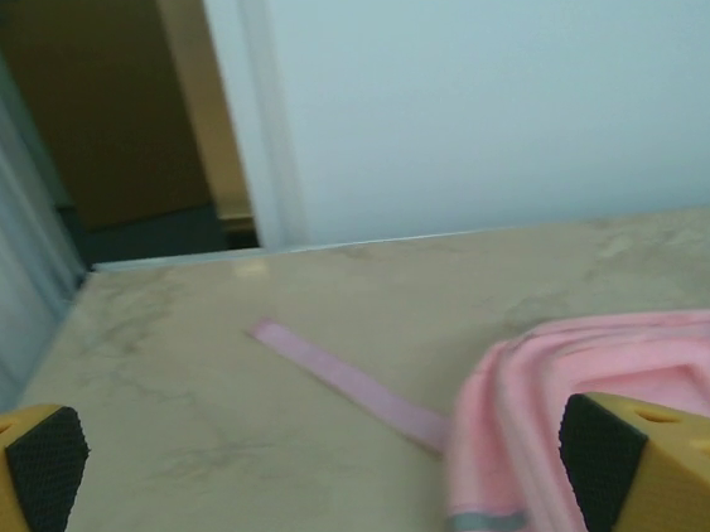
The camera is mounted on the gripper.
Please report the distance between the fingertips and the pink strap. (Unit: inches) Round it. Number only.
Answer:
13
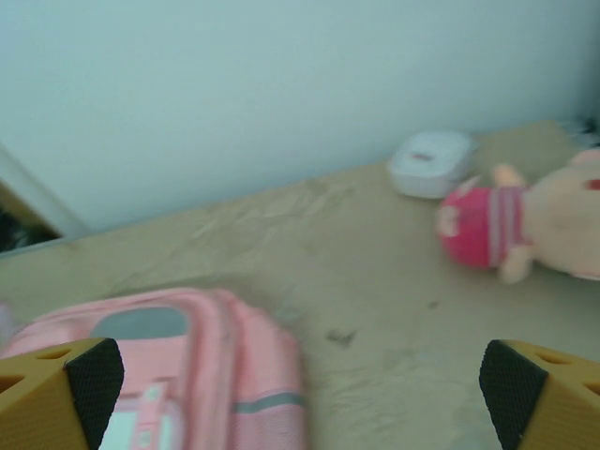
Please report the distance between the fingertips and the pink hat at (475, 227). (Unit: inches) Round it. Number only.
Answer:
12
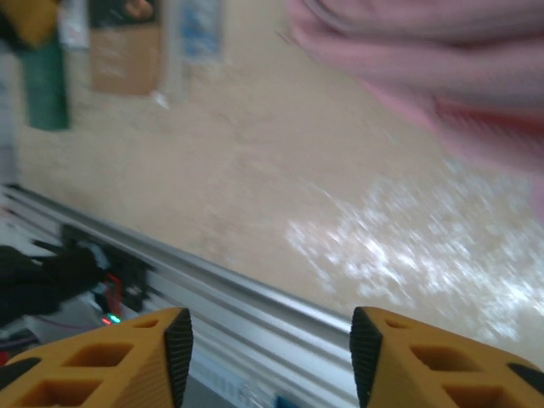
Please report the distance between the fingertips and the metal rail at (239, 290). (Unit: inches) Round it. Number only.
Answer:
9
